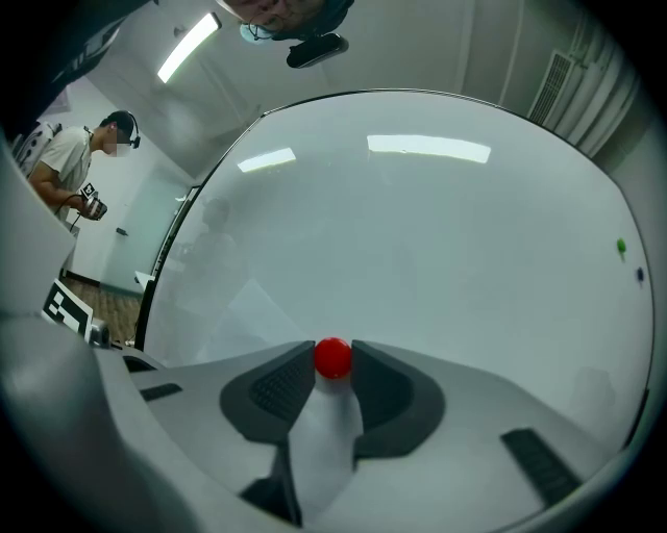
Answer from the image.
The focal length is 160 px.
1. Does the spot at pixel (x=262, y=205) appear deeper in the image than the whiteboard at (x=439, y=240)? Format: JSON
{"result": true}
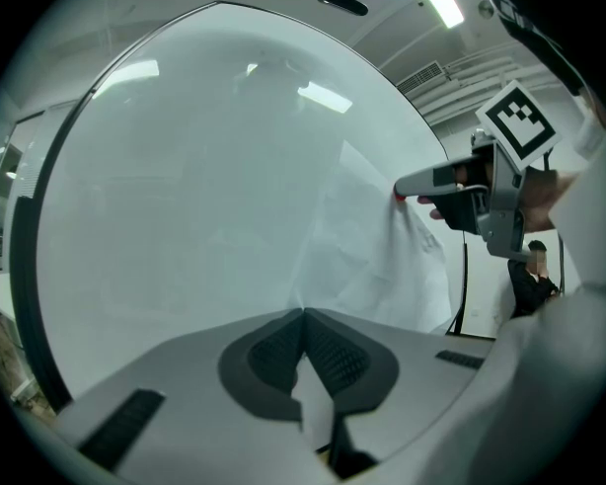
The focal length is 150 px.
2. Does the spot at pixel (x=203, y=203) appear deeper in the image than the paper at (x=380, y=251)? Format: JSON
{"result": false}
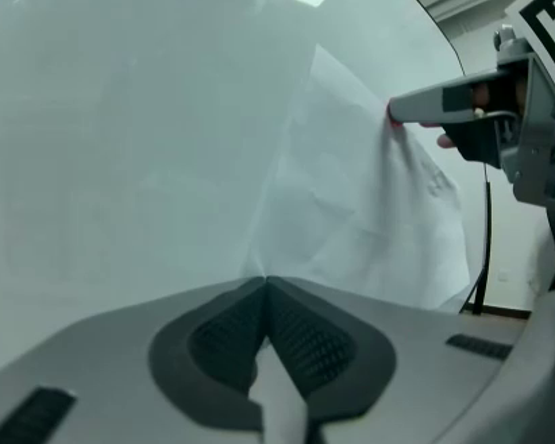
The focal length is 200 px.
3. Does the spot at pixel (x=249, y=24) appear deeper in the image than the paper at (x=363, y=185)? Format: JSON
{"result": false}
